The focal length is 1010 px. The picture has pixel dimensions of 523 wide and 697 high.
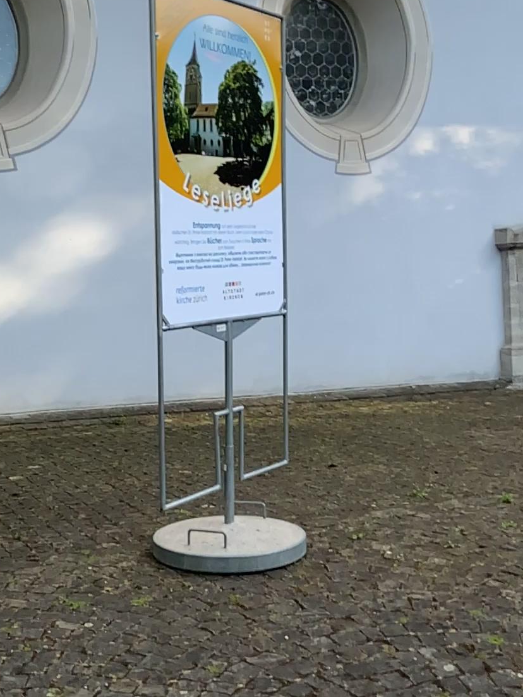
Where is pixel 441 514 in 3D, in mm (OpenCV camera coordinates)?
(819, 755, 4658)

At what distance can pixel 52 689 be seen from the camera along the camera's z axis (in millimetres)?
2842

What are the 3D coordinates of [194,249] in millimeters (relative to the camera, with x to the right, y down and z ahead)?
(-264, -395, 3960)

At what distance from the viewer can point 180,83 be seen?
386 centimetres

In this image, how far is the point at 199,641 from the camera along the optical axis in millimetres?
3209

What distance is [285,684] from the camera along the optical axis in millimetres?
2903

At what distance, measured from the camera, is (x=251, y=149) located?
14.1 feet

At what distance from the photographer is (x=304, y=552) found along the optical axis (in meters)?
4.10

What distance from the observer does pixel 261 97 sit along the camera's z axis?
4.36 meters

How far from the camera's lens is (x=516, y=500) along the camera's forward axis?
4.89m

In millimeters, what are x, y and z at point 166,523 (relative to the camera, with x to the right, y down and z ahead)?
(-414, 761, 4389)

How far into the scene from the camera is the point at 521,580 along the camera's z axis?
12.4 feet
